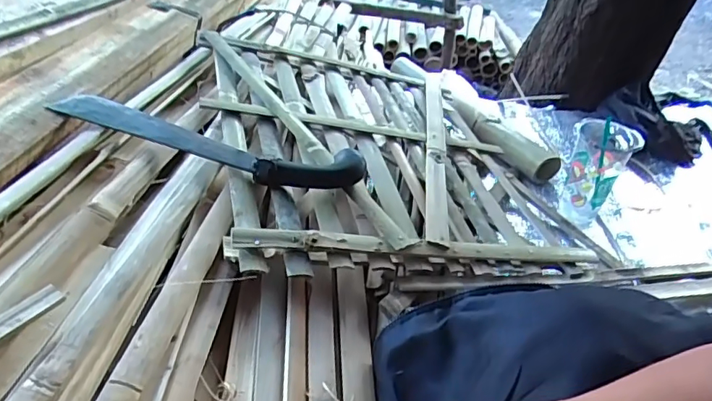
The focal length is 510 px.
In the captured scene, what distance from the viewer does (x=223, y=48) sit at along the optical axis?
31.34 inches

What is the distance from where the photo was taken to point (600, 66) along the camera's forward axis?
1.123m

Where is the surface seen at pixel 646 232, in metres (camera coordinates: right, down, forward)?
(0.469, 0.052, 0.822)

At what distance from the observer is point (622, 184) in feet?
3.063

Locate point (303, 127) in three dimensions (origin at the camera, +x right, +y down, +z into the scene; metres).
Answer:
(-0.072, -0.101, 0.702)

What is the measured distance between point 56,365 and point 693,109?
1455 mm

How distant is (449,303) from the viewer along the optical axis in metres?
0.507

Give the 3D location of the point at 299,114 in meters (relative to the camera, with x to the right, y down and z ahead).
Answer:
(-0.081, -0.124, 0.727)

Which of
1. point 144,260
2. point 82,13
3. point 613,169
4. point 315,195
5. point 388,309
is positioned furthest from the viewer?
point 82,13

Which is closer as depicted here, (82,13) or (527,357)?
(527,357)

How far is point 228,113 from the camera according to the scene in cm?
67.3

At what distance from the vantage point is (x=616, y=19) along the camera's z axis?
107.3cm

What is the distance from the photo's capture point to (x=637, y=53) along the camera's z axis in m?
1.096

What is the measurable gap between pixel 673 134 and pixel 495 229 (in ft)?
1.944

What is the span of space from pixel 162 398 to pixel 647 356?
36.4 cm

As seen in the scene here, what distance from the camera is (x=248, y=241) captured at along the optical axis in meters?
0.520

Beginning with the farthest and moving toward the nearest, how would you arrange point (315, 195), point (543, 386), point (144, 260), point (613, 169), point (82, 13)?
1. point (82, 13)
2. point (613, 169)
3. point (315, 195)
4. point (144, 260)
5. point (543, 386)

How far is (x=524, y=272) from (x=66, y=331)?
50.9cm

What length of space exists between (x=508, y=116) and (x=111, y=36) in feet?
2.708

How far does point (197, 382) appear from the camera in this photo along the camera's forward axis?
1.407 ft

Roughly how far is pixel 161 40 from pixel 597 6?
0.863 metres

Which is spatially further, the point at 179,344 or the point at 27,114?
the point at 27,114
